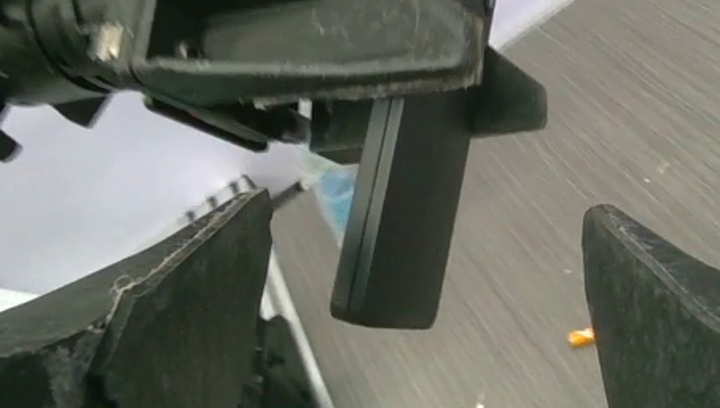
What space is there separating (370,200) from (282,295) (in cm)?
53.3

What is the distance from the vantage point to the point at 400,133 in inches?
6.46

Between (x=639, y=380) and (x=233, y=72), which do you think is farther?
(x=233, y=72)

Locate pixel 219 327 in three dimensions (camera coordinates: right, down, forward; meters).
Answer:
(-0.024, 0.021, 0.125)

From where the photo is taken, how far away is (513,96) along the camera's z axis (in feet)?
0.606

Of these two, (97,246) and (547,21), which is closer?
(547,21)

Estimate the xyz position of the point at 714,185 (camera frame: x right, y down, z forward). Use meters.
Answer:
(0.280, -0.013, 0.517)

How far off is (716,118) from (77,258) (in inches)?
26.78

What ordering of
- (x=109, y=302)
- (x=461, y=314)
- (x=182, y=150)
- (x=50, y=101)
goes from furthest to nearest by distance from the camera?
1. (x=182, y=150)
2. (x=461, y=314)
3. (x=50, y=101)
4. (x=109, y=302)

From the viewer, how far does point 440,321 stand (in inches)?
22.72

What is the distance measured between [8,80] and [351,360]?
405 millimetres

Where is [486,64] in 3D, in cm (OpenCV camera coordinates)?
(3.6, -3.9, 18.8)

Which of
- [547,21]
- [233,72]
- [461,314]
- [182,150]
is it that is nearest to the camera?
[233,72]

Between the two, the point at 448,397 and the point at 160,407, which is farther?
the point at 448,397

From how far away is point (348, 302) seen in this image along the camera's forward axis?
159mm

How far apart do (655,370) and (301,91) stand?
10.0cm

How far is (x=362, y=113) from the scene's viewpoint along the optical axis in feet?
0.693

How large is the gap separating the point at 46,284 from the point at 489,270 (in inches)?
20.47

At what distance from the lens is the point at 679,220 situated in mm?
515

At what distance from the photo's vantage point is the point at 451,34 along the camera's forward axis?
14.5 centimetres

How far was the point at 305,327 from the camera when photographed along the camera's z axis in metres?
0.647

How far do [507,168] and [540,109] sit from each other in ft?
1.502

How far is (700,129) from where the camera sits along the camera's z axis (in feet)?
1.810
